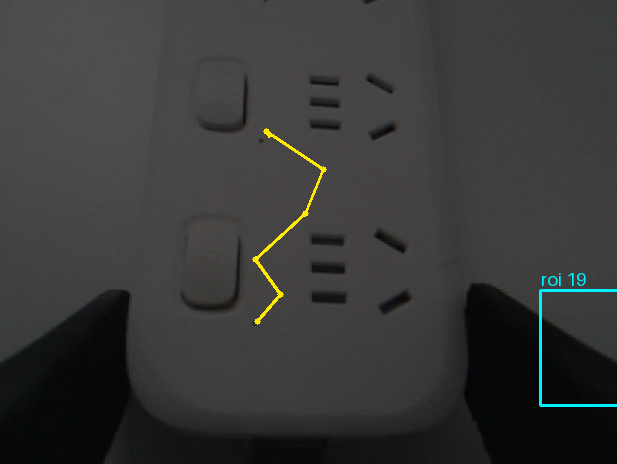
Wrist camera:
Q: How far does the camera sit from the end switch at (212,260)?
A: 110 mm
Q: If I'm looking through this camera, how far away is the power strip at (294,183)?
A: 119 mm
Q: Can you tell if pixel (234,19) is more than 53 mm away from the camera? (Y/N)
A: Y
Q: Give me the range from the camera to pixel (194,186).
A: 115 mm
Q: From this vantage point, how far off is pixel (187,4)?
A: 131 mm
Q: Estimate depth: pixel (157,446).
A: 125 mm
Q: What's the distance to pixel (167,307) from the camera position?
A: 107 mm
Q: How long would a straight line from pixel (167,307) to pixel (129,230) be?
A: 41 mm
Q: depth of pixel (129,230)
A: 140 mm
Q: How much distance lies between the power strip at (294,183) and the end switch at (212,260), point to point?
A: 25 mm
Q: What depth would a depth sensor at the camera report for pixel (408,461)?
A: 131 mm
